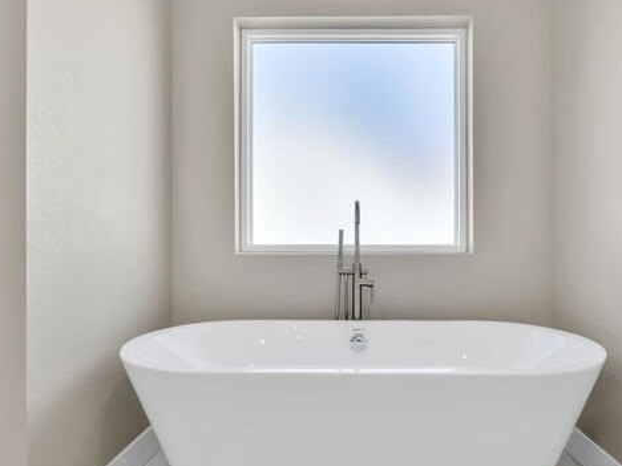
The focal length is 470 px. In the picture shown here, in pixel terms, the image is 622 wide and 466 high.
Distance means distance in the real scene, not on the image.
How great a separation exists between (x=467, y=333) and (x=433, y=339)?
159 mm

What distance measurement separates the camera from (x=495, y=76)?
241cm

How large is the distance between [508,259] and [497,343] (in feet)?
1.63

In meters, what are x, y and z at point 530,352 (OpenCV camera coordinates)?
(0.97, 0.53, 1.96)

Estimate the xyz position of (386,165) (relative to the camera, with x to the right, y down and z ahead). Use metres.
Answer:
(0.42, -0.38, 2.59)

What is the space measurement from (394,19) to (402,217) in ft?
3.42

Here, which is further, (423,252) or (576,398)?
(423,252)

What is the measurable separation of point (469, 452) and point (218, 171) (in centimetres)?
182

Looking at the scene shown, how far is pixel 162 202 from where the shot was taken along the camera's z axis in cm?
244

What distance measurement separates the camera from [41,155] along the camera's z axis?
1556 mm

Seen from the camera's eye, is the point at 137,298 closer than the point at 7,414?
No

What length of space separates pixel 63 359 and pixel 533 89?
2438mm

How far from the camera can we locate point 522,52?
239 cm

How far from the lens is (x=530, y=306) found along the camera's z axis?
92.6 inches

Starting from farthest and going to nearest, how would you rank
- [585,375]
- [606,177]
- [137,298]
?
[137,298]
[606,177]
[585,375]

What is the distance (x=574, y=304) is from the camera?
2092mm

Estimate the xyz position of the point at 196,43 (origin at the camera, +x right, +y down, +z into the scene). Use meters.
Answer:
(-0.60, -1.00, 2.56)

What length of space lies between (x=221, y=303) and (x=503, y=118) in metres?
1.78

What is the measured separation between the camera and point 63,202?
1666 mm

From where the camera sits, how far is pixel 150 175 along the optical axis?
7.64 ft

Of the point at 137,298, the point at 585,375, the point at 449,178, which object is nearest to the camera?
the point at 585,375

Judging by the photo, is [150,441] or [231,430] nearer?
[231,430]

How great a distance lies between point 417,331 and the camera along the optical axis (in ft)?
7.18
